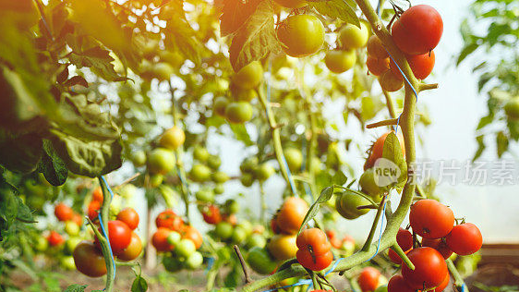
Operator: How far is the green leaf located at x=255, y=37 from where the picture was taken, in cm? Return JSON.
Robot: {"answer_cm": 69.8}
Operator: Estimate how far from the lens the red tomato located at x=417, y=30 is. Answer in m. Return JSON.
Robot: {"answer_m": 0.688}
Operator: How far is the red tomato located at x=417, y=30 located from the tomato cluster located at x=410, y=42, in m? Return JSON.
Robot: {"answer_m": 0.020}
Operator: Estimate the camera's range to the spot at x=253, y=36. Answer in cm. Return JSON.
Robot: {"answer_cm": 69.5}
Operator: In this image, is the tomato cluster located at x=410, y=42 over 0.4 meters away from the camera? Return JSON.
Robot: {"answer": true}
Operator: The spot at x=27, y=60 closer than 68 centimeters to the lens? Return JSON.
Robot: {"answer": true}
